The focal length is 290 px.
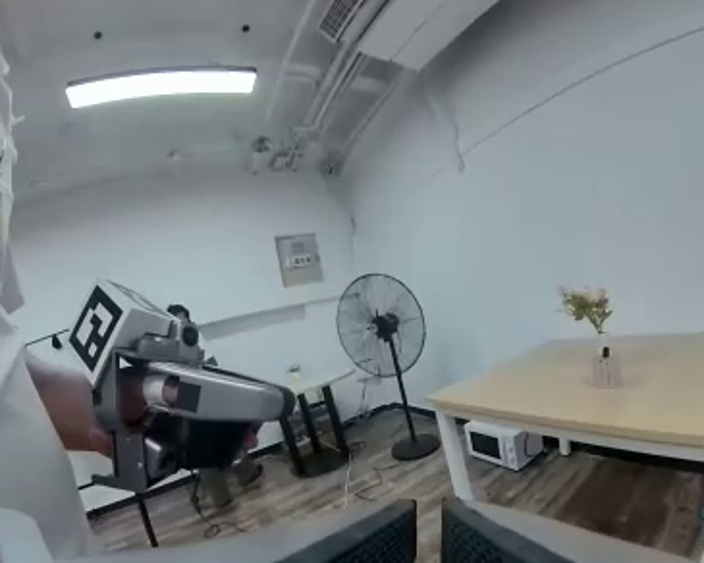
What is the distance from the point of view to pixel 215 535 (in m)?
1.472

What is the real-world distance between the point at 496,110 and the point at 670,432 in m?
2.022

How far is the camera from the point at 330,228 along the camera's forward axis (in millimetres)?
3690

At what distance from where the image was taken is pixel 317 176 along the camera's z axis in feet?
12.475

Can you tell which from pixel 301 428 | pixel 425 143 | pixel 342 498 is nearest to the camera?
pixel 342 498

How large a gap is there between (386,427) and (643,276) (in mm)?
2565

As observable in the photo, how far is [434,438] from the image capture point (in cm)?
206.1

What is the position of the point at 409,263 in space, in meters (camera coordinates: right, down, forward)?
(0.531, -0.181, 2.731)

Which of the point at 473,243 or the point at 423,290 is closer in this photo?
the point at 473,243

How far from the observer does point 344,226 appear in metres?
3.769

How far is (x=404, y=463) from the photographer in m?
1.838

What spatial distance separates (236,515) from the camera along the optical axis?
1676 millimetres

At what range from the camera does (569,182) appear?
1300 millimetres

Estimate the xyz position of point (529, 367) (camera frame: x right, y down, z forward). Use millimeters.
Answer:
(723, 333, 1008)

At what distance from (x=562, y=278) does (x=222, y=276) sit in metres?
3.030

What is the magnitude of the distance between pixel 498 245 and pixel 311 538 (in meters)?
2.007

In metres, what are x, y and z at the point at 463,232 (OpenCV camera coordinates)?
(0.805, -0.390, 2.080)

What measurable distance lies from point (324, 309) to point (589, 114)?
298.7 cm

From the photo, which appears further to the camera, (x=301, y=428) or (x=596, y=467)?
(x=301, y=428)

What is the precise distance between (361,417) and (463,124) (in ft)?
10.101

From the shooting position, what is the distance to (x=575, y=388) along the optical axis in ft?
2.094

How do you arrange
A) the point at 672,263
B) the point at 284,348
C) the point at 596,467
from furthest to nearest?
the point at 284,348 → the point at 596,467 → the point at 672,263
